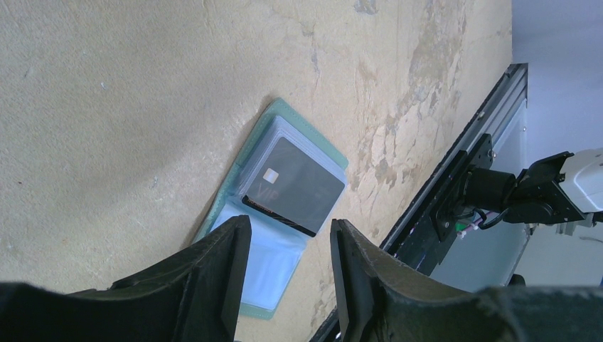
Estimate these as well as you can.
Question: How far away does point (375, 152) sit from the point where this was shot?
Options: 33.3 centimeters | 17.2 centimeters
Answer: 33.3 centimeters

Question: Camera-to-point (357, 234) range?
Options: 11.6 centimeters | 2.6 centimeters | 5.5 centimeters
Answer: 11.6 centimeters

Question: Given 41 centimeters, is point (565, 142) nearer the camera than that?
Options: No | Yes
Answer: No

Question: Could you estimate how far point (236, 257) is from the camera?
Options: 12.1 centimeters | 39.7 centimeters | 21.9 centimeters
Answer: 12.1 centimeters

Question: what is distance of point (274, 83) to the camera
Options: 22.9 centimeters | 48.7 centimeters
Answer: 22.9 centimeters

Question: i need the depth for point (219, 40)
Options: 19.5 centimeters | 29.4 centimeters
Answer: 19.5 centimeters

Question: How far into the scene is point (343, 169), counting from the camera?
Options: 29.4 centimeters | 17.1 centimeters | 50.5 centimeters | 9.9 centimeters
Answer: 29.4 centimeters

